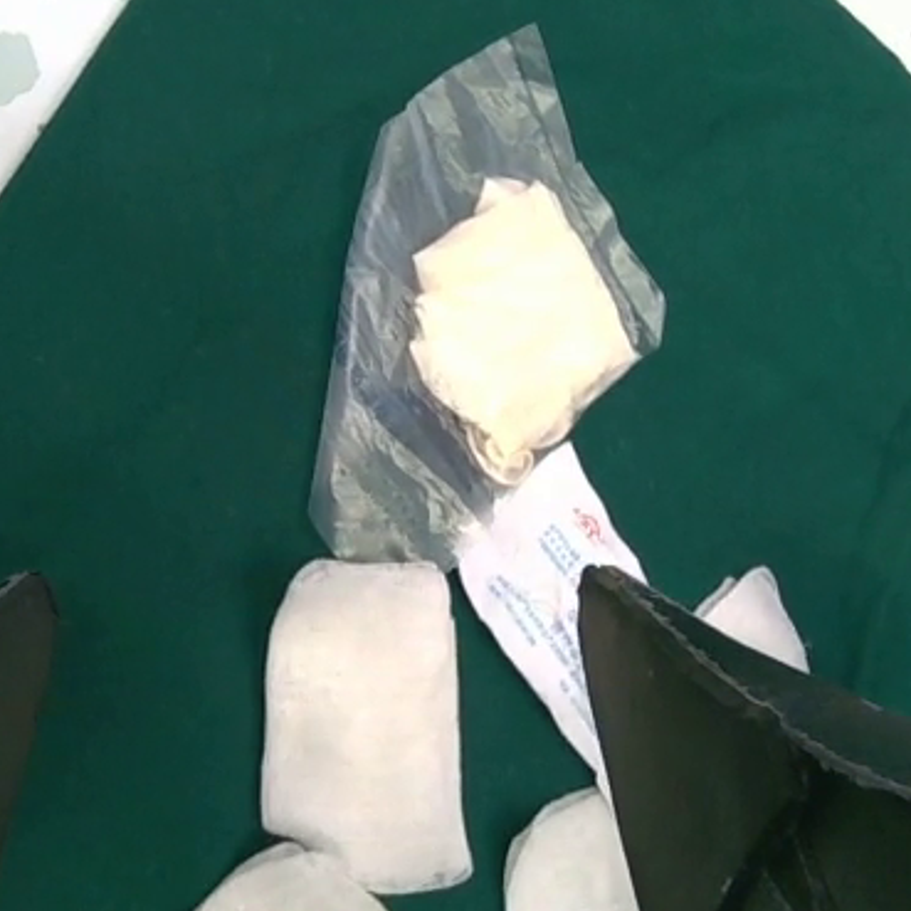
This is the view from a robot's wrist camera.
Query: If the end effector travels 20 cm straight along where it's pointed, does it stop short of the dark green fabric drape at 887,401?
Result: No
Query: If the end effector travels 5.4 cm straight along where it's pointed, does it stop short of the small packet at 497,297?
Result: Yes
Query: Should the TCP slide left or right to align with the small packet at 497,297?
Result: Right, as far as I can tell.
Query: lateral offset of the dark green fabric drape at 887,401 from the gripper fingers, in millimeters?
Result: Should be 194 mm right.
